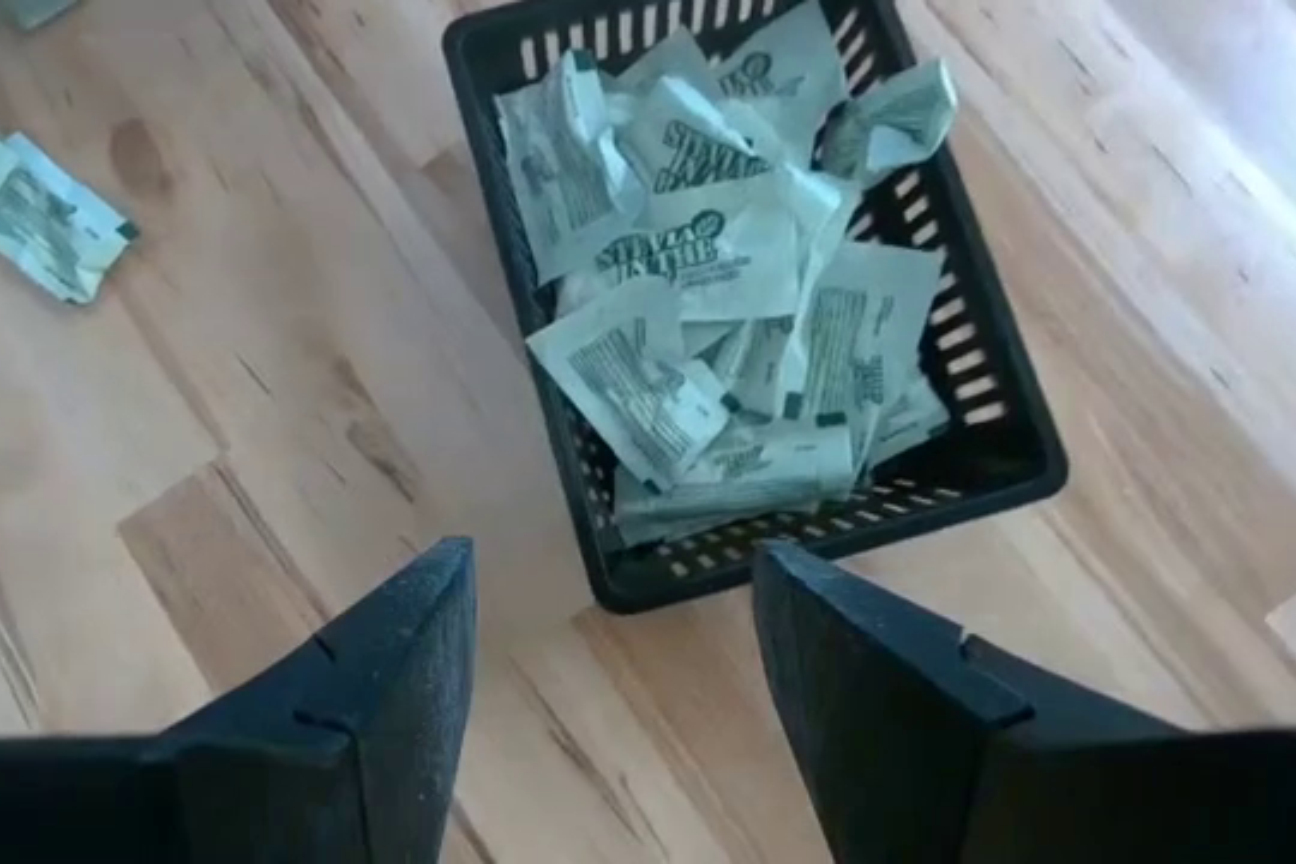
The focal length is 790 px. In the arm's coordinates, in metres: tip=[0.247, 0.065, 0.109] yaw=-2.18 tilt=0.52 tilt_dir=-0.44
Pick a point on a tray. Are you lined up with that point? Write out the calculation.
Tray: at (596, 577)
Going straight down, the gripper lands at: (627, 559)
Offset right in the image ≈ -0.008 m
Offset up in the image ≈ -0.004 m
Image right, in the arm's axes = (cos(yaw), sin(yaw)) = (cos(-2.18), sin(-2.18)) = (-0.572, -0.820)
Image up, in the arm's axes = (-sin(yaw), cos(yaw)) = (0.820, -0.572)
Move = offset right × image right + offset up × image up = -0.008 × (-0.572, -0.820) + (-0.004) × (0.820, -0.572) = (0.001, 0.009) m
Target = tip + move = (0.247, 0.065) + (0.001, 0.009) = (0.248, 0.074) m
Length of the move = √(0.001² + 0.009²) = 0.009 m
Lined up (within 0.02 m)? 0.009 < 0.02, so yes
